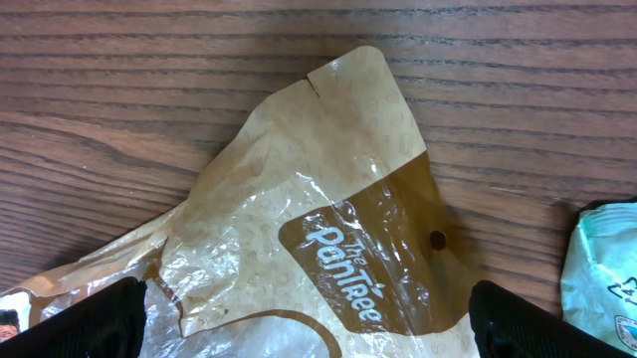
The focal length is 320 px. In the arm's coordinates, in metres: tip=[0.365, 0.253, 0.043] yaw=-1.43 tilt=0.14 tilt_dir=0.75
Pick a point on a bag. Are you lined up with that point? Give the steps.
Bag: at (602, 268)
Going straight down, the gripper lands at: (324, 223)
Offset right in the image ~ 0.097 m
Offset up in the image ~ -0.001 m
Image right, in the arm's axes = (cos(yaw), sin(yaw)) = (cos(-1.43), sin(-1.43)) = (0.140, -0.990)
Image up, in the arm's axes = (-sin(yaw), cos(yaw)) = (0.990, 0.140)
Move = offset right * image right + offset up * image up = 0.097 * (0.140, -0.990) + (-0.001) * (0.990, 0.140) = (0.013, -0.096) m
New position = tip + move = (0.365, 0.253) + (0.013, -0.096) = (0.378, 0.157) m
Length of the move = sqrt(0.013**2 + (-0.096)**2) = 0.097 m
Lined up (within 0.02 m)? 0.097 >= 0.02, so no
